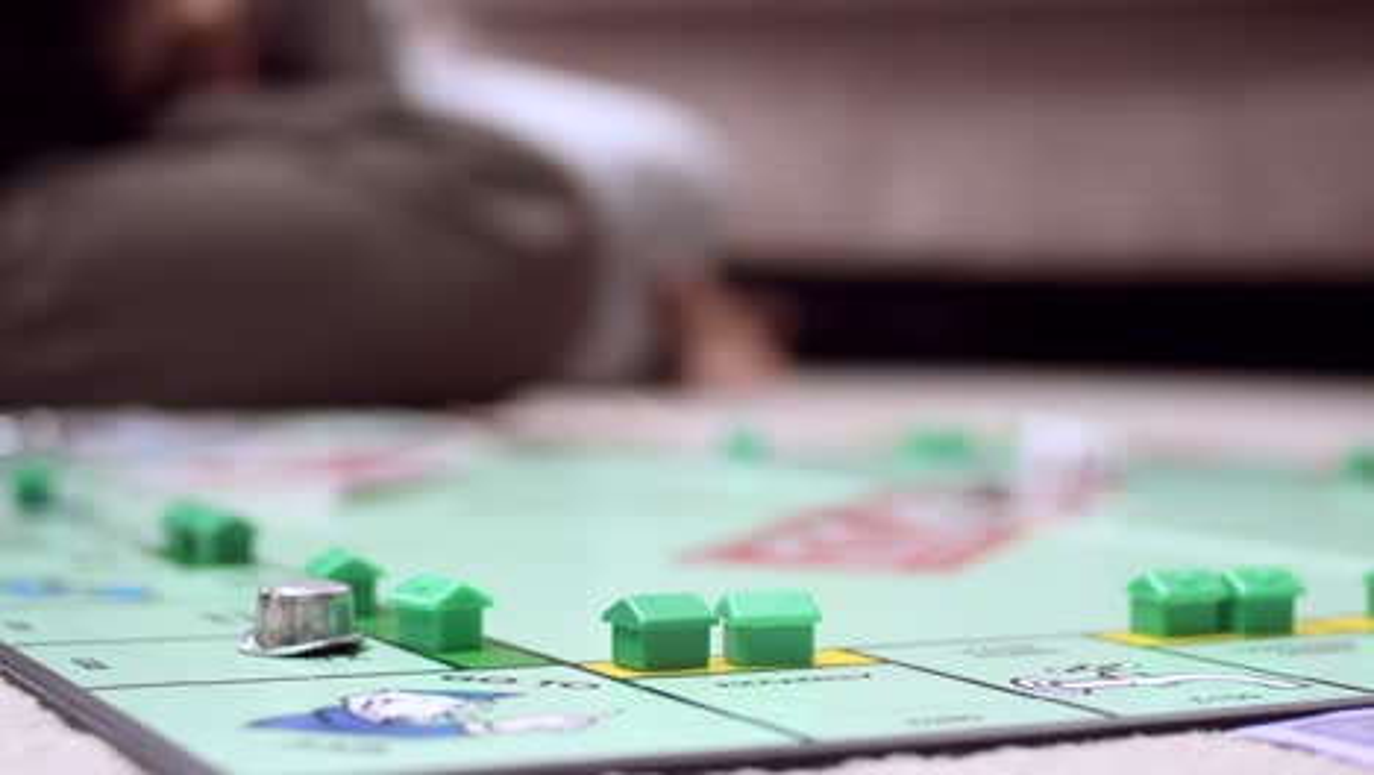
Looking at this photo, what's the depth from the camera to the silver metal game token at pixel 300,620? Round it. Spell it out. Fifty-two centimetres.
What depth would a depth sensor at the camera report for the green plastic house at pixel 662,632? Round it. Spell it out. Fifty-one centimetres.
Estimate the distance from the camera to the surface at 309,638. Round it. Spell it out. Fifty-two centimetres.
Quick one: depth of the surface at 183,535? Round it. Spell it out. Sixty-five centimetres.
